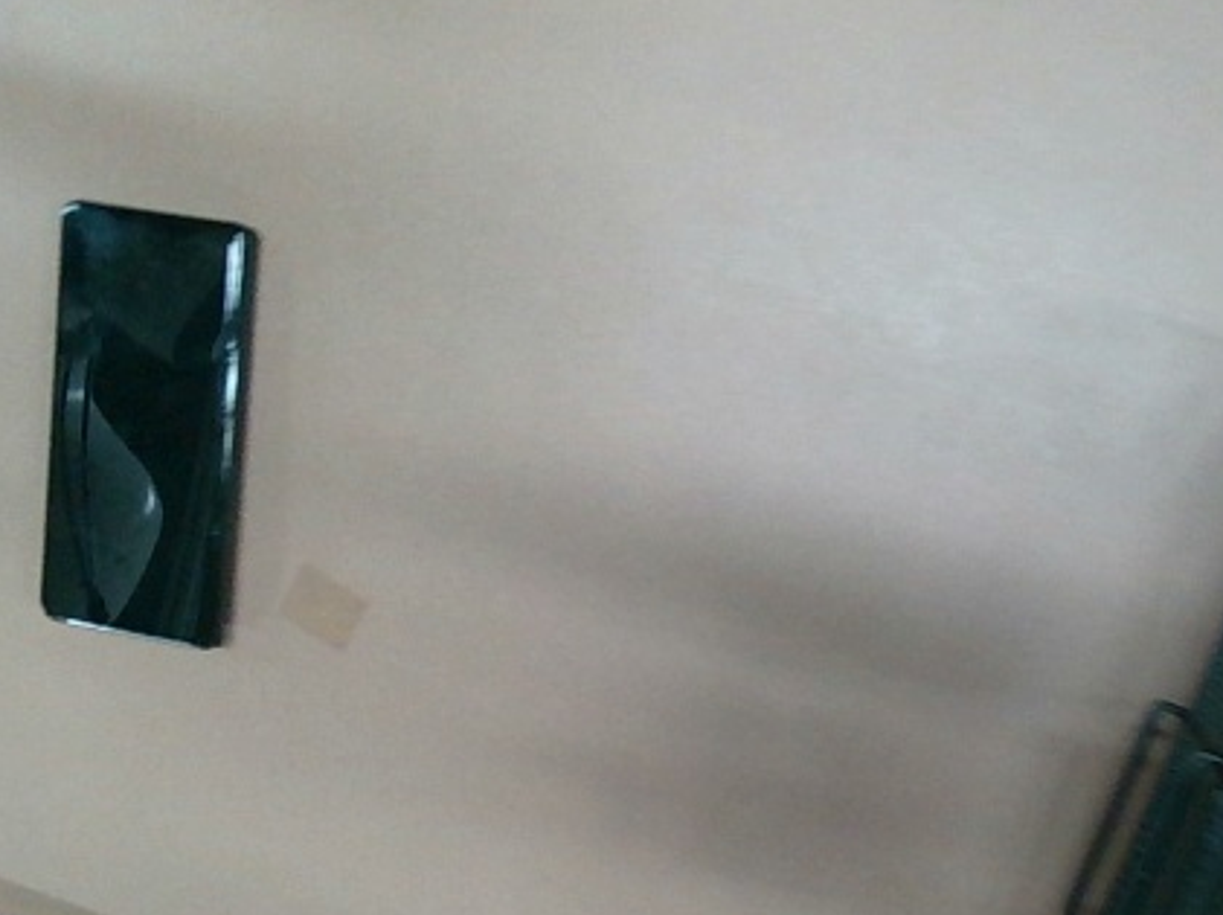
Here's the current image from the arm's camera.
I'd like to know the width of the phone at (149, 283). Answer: I'd estimate 7.4 centimetres.
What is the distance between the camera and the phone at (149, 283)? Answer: That's 41.0 centimetres.
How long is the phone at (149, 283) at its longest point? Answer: around 15.7 centimetres
